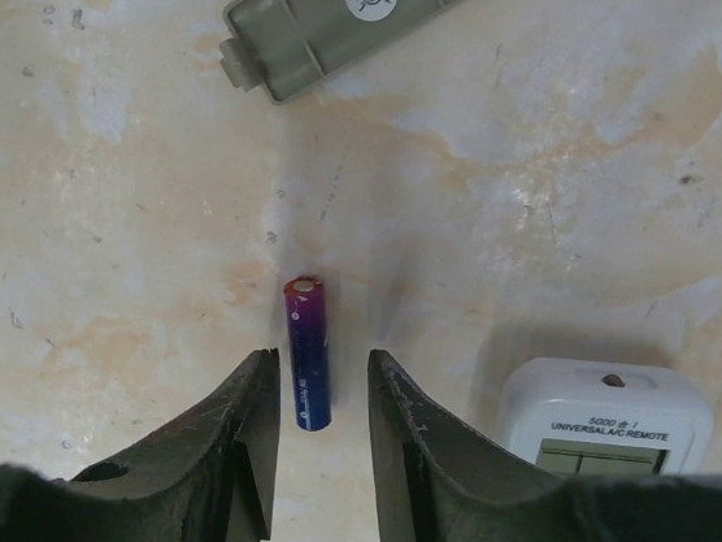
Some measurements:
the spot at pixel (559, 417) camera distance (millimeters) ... 138
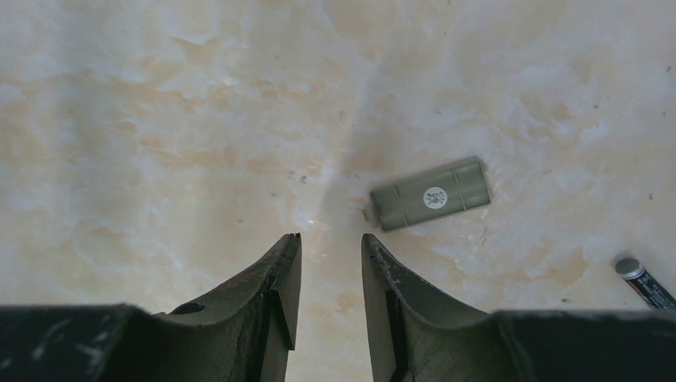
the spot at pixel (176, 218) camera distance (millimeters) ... 201
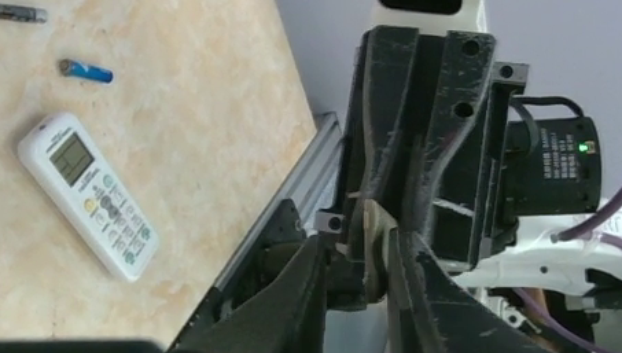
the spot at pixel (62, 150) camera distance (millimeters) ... 407
